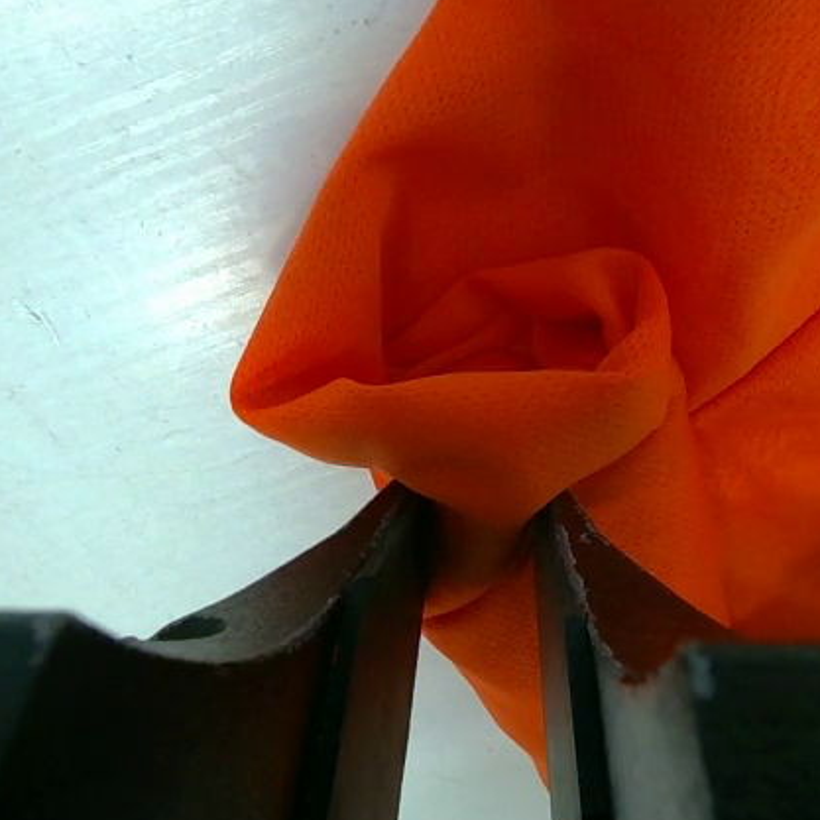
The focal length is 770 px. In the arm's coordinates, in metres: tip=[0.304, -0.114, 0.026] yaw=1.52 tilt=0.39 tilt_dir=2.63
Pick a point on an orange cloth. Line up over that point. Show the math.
Orange cloth: pixel (693, 234)
Spot straight below the gripper: (481, 489)
Error right in the image ~ 0.041 m
Error up in the image ~ 0.045 m
Image right, in the arm's axes = (cos(yaw), sin(yaw)) = (cos(1.52), sin(1.52)) = (0.051, 0.999)
Image up, in the arm's axes = (-sin(yaw), cos(yaw)) = (-0.999, 0.051)
Move = error right * image right + error up * image up = 0.041 * (0.051, 0.999) + 0.045 * (-0.999, 0.051) = (-0.043, 0.043) m
Goal = tip + move = (0.304, -0.114) + (-0.043, 0.043) = (0.261, -0.071) m
Length of the move = sqrt((-0.043)**2 + 0.043**2) = 0.061 m
Lined up to begin with (within 0.02 m)? 0.061 >= 0.02, so no
